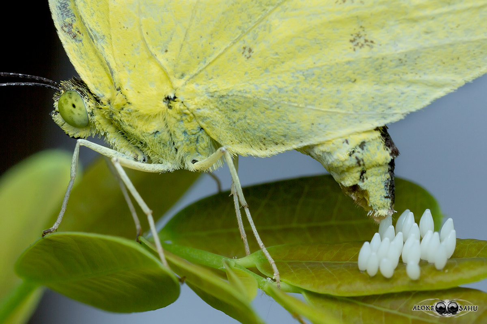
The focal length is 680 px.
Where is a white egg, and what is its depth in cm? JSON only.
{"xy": [363, 256], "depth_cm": 2.9}
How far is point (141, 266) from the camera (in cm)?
2.7
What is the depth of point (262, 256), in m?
0.03
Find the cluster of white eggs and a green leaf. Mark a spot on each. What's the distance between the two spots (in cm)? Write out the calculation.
Cluster of white eggs: pixel (407, 245), depth ≈ 2.9 cm
Green leaf: pixel (285, 216), depth ≈ 3.4 cm
Gap in the image plane ≈ 0.5 cm
Depth gap = 3.4 - 2.9 = 0.5 cm
Straight-line distance = sqrt(gap in the image plane^2 + depth gap^2) = sqrt(0.5^2 + 0.5^2) = 0.7 cm
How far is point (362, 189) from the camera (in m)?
0.03
